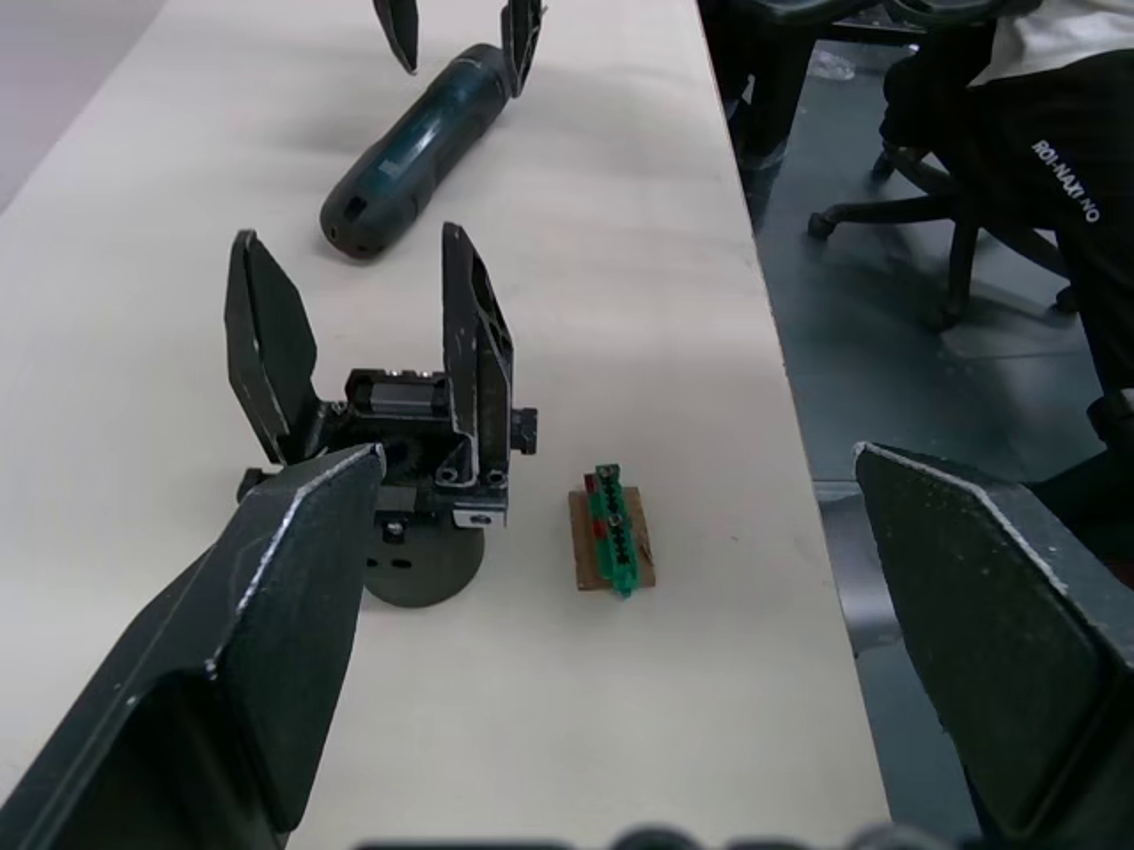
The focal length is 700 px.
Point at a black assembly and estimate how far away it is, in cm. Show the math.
Pixel: (427, 505)
Endpoints: (263, 445), (512, 355)
Size in the image = sqrt((512 - 263)^2 + (445 - 355)^2) = 265 px
Real size ≈ 7.0 cm
Distance from the camera = focal length * real size / size in the image = 700 * 7.0 / 265 = 18.5 cm
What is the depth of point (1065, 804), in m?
0.062
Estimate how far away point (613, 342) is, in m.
0.316
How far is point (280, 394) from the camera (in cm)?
17.2
